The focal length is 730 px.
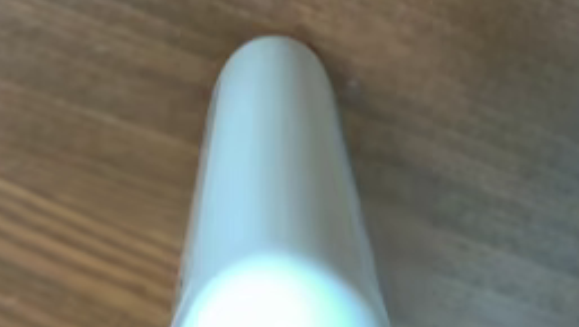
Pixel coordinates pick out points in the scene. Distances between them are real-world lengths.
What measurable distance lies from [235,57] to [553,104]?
0.246 ft

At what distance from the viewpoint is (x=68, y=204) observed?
18.4 centimetres

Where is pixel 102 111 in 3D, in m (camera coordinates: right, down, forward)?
(-0.044, -0.012, 0.171)

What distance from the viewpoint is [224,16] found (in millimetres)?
161

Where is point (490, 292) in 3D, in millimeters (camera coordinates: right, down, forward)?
(54, 34, 197)

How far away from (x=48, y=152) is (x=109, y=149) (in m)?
0.015

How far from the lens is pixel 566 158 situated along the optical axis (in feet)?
0.584

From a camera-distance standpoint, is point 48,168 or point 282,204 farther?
point 48,168

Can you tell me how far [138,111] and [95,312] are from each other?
62 millimetres

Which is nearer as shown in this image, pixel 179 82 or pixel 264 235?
pixel 264 235

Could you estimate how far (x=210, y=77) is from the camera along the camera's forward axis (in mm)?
167

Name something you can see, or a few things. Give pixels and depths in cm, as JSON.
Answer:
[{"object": "white tube", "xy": [278, 253], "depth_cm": 8.9}]

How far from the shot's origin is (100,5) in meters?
0.159

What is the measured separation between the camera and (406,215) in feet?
0.607

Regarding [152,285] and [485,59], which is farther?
[152,285]

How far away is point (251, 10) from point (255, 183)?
0.063 metres

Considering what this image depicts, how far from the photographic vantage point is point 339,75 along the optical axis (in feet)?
0.548

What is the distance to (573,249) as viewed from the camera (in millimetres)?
190
